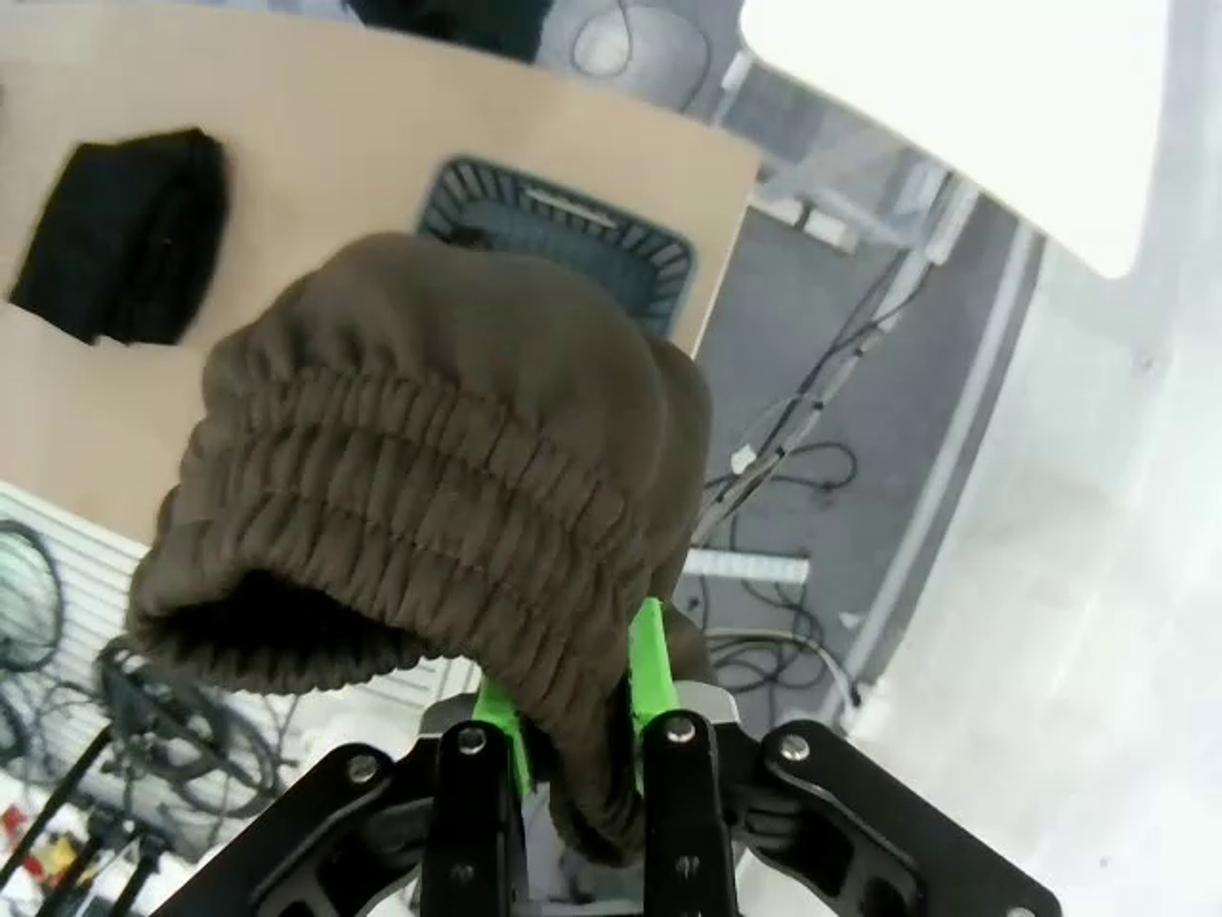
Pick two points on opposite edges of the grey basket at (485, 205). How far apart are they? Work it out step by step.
True size ≈ 21.6 cm
Edge pixels: (435, 186), (685, 292)
Size in pixels = √((685 − 435)² + (292 − 186)²) = 272 px
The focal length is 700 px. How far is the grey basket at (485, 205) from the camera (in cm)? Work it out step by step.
Distance from the camera = focal length × true size ÷ size in pixels = 700 × 21.6 ÷ 272 = 55.6 cm
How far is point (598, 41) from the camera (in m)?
1.41
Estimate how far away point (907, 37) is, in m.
0.63
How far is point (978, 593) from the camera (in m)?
1.48
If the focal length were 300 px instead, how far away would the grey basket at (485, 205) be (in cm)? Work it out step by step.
Distance from the camera = focal length × true size ÷ size in pixels = 300 × 21.6 ÷ 272 = 23.8 cm
